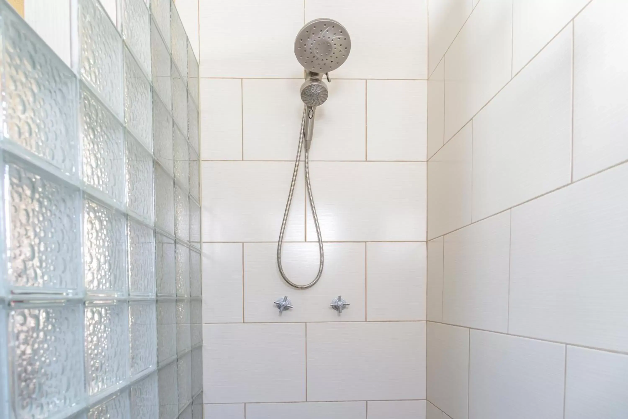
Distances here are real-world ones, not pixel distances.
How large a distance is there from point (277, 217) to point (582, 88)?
3.51 feet

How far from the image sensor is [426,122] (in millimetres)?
1651

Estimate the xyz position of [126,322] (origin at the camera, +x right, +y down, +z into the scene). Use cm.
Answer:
(-35, 21, 83)

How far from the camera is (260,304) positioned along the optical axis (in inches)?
62.2

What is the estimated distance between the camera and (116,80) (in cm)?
81

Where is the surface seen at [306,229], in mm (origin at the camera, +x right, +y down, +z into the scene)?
(-26, 72, 1604)

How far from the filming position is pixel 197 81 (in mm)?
1596

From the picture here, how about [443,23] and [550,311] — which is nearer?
[550,311]

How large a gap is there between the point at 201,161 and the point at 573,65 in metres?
1.19

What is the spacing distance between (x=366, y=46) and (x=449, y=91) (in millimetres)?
416

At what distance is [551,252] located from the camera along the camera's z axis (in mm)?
804

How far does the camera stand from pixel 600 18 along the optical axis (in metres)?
0.67

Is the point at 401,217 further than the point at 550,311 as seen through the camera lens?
Yes

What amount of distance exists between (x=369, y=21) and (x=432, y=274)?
947 millimetres

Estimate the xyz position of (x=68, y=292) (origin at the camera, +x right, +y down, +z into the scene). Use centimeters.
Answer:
(-34, 11, 61)

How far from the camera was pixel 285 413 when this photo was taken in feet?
5.14

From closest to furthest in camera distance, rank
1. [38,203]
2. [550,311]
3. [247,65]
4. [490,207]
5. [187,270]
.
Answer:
[38,203], [550,311], [490,207], [187,270], [247,65]

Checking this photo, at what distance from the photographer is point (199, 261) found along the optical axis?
1.55m

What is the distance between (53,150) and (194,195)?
90 centimetres

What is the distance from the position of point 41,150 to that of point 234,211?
1043 millimetres

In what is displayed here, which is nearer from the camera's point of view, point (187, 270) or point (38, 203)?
point (38, 203)

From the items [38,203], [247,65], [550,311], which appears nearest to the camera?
[38,203]

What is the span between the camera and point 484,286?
1.10m
